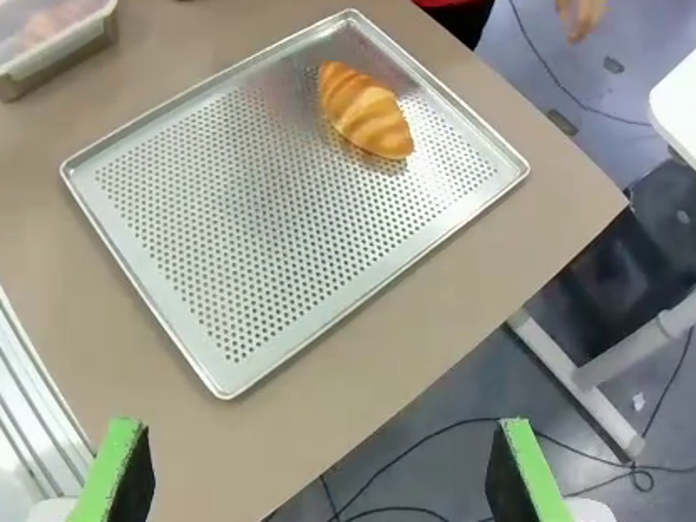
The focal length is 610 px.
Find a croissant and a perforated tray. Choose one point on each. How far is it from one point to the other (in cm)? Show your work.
Croissant: pixel (365, 112), depth ≈ 60.4 cm
Perforated tray: pixel (255, 250), depth ≈ 57.5 cm
Gap in the image plane ≈ 17.7 cm
Depth gap = 60.4 − 57.5 = 2.9 cm
Total distance = √(gap in the image plane² + depth gap²) = √(17.7² + 2.9²) = 17.9 cm
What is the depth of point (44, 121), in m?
0.628
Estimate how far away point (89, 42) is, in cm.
64.6
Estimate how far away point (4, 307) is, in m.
0.673
